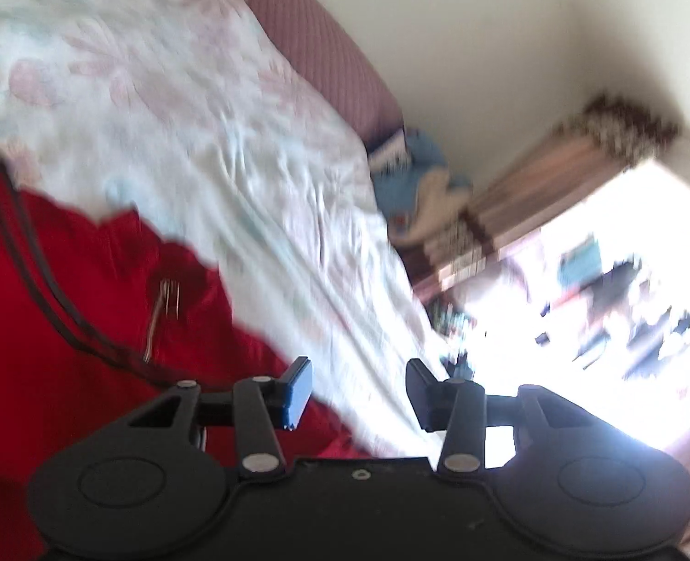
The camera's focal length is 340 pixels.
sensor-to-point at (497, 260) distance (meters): 1.67
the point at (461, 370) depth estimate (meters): 2.27
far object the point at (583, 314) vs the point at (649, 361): point at (583, 314)
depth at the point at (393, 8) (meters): 1.52
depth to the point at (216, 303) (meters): 0.37
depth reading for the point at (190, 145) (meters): 0.52
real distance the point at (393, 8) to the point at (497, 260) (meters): 1.60
